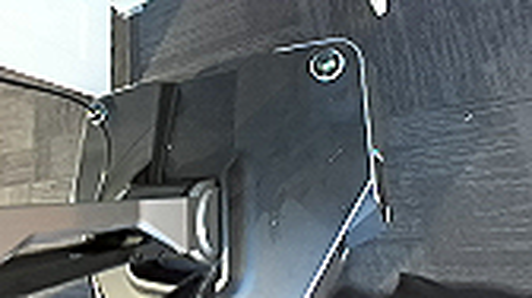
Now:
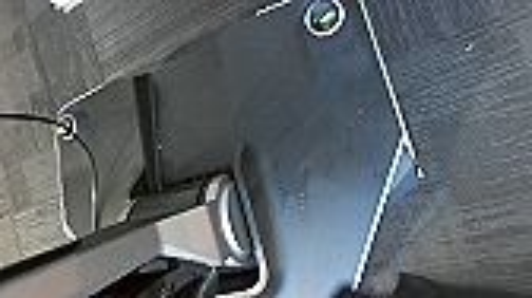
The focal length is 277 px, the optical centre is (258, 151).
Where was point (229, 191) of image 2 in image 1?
[211, 194]
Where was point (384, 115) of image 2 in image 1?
[359, 158]
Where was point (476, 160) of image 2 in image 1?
[458, 225]
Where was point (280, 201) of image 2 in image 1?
[255, 214]
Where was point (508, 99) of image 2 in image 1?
[497, 174]
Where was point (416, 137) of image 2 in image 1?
[404, 191]
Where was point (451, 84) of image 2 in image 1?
[445, 148]
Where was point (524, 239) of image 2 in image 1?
out of view
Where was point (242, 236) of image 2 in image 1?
[213, 235]
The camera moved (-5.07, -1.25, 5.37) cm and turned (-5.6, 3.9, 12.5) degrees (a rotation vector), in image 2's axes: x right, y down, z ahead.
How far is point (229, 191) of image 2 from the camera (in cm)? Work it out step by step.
Match in image 1: (211, 194)
Lens distortion: small
With the camera's turn undone = (211, 194) rotated by (5.6, -3.9, -12.5) degrees = (200, 178)
Parallax in x = 200 - 229 = -29 px
Pixels from centre = 200 - 258 = -58 px
Depth = (focal length × move right - pixels from centre × move ahead) / parallax = (277 × (-5.07) - (-58) × 5.37) / (-29) = (-1404.39 - (-311.46)) / (-29) = -1092.93 / (-29) = 37.7 cm
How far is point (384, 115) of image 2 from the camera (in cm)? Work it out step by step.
Match in image 1: (359, 158)
Lens distortion: small
With the camera's turn undone = (359, 158) rotated by (5.6, -3.9, -12.5) degrees = (335, 112)
Parallax in x = 335 - 384 = -49 px
Pixels from centre = 335 - 258 = 77 px
Depth = (focal length × move right - pixels from centre × move ahead) / parallax = (277 × (-5.07) - 77 × 5.37) / (-49) = (-1404.39 - 413.49) / (-49) = -1817.88 / (-49) = 37.1 cm
